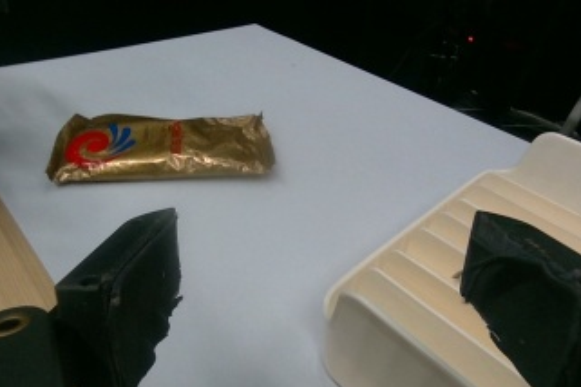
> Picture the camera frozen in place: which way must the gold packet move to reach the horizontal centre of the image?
right
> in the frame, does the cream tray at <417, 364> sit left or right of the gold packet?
right
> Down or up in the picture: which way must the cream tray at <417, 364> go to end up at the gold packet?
up
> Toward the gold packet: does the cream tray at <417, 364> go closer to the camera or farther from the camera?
farther
